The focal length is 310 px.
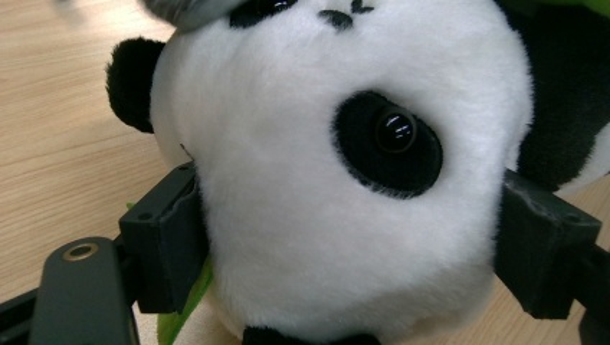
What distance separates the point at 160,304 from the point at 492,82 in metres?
0.094

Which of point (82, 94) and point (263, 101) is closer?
point (263, 101)

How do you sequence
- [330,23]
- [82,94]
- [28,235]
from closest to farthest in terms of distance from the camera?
[330,23]
[28,235]
[82,94]

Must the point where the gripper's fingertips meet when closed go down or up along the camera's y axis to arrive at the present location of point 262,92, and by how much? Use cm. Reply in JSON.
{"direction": "up", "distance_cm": 2.7}

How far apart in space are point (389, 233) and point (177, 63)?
0.256 ft

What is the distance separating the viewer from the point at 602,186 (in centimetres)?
20.4

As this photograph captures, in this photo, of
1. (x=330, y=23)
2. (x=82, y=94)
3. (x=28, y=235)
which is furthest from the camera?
(x=82, y=94)

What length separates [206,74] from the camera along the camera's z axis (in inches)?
3.38

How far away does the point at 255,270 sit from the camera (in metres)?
0.075

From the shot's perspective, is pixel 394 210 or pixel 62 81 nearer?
pixel 394 210

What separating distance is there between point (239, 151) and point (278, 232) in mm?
22

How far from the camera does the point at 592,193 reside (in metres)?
0.199

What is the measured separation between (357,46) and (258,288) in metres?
0.061

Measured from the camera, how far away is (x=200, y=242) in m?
0.081

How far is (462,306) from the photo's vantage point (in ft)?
0.238

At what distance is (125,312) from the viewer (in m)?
0.050

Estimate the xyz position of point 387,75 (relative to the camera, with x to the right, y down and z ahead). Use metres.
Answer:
(0.020, -0.023, 0.074)

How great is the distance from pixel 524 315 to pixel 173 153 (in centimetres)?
16.9

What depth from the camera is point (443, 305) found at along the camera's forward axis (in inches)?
2.79

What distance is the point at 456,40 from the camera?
0.247 feet

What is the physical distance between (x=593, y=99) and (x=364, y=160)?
68mm

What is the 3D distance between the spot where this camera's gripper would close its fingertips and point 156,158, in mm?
101

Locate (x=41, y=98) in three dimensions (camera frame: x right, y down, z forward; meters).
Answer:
(-0.147, -0.041, 0.173)

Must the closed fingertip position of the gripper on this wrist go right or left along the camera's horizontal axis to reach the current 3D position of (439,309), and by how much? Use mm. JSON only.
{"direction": "right", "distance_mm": 21}

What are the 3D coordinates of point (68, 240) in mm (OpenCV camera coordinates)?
(-100, 29, 131)

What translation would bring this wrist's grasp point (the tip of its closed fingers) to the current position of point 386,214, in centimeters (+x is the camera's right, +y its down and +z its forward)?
(1.0, 0.3, -3.9)

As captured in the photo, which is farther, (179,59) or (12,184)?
(12,184)
